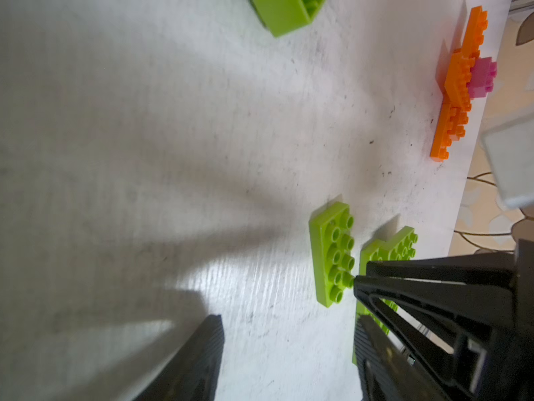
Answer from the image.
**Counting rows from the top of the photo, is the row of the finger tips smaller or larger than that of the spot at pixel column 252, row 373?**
smaller

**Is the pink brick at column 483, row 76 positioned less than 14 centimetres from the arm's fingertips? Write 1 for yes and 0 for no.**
0

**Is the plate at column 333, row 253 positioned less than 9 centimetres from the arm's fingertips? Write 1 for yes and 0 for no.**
1

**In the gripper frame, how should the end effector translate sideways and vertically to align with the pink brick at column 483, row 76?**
right 22.5 centimetres / up 9.1 centimetres

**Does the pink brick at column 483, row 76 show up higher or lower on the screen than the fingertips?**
higher

